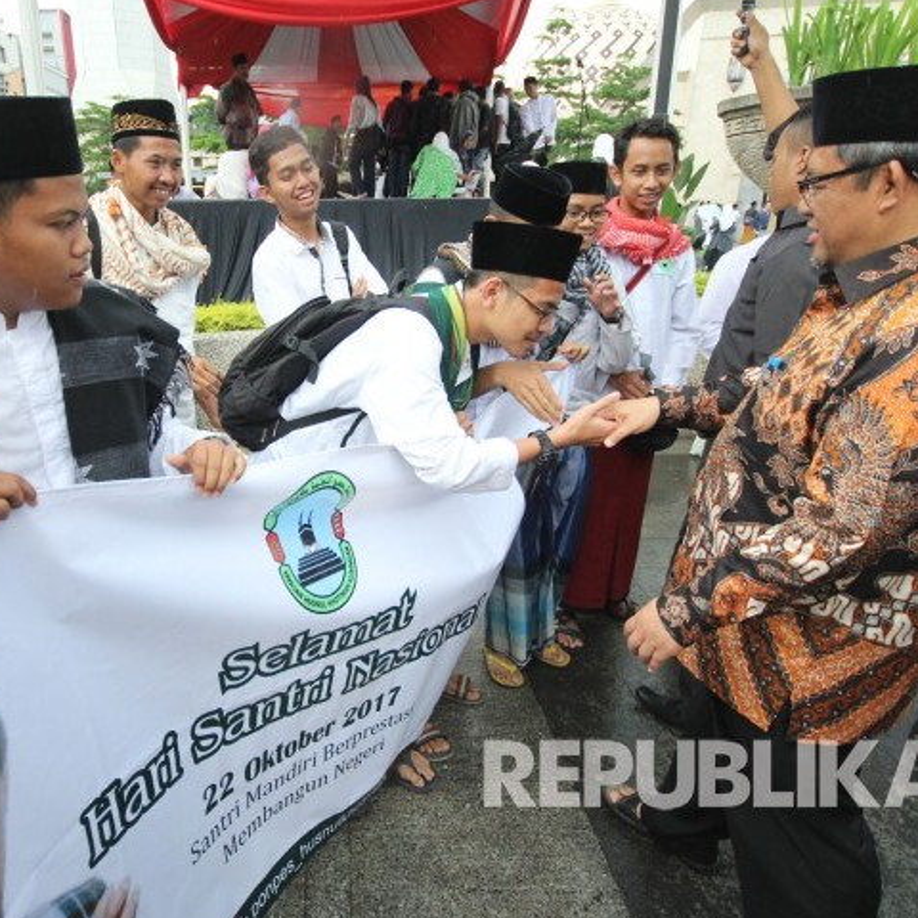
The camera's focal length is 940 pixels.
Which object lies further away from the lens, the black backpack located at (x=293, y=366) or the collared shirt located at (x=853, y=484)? the black backpack
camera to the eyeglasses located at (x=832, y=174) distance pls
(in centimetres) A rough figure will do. 125 centimetres
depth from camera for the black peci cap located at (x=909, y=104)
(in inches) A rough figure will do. 47 inches
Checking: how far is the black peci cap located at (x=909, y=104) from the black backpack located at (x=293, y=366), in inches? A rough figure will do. 37 inches
